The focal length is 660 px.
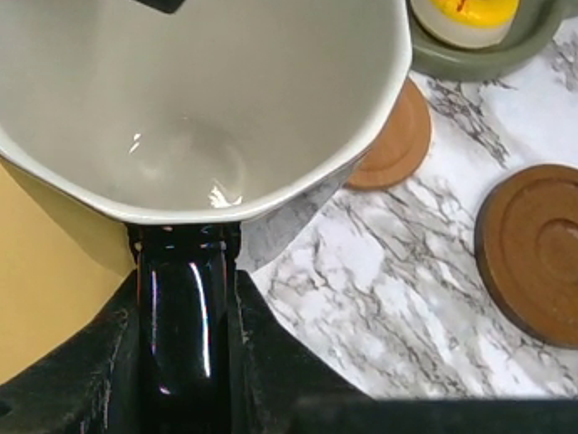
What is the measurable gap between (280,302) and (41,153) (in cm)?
23.6

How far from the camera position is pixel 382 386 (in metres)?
0.357

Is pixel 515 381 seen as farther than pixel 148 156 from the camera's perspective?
Yes

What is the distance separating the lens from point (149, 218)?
10.2cm

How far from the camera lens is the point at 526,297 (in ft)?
1.266

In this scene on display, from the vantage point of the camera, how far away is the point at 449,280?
0.386 m

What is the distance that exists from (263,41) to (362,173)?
23.2 centimetres

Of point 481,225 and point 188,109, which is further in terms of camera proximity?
point 481,225

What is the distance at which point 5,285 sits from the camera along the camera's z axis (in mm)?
315

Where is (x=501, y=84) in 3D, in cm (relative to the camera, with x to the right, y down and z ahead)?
(13.6, -8.6, 43.9)

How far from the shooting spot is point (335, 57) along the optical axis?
0.140m

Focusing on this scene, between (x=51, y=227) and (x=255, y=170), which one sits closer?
(x=255, y=170)

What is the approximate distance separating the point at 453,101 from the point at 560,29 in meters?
0.108

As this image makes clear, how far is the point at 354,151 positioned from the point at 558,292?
1.050 feet

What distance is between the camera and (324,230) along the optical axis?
0.374m

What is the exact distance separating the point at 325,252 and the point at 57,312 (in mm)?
147

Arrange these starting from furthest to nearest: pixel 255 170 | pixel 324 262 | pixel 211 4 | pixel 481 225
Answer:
pixel 481 225, pixel 324 262, pixel 255 170, pixel 211 4

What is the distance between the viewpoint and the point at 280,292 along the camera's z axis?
356 mm

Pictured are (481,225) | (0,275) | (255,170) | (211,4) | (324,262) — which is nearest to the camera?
(211,4)

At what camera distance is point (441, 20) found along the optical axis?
0.409 metres

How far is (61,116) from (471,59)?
325 millimetres

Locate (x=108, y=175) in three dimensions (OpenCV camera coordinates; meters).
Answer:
(-0.048, -0.011, 0.170)

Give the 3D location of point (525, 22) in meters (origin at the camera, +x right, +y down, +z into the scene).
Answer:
(0.155, -0.129, 0.449)
